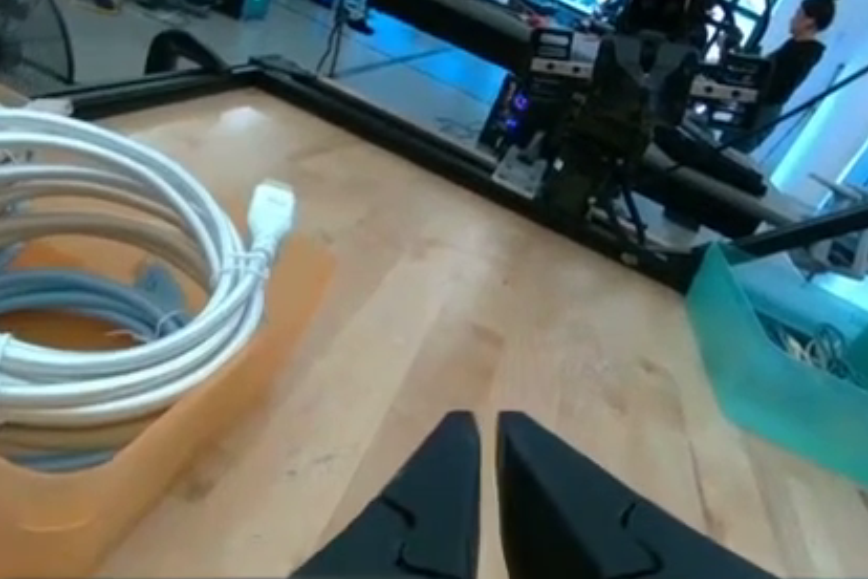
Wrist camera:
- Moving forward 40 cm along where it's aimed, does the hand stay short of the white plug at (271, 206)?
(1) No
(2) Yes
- 1
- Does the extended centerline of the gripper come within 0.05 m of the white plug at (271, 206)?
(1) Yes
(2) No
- 2
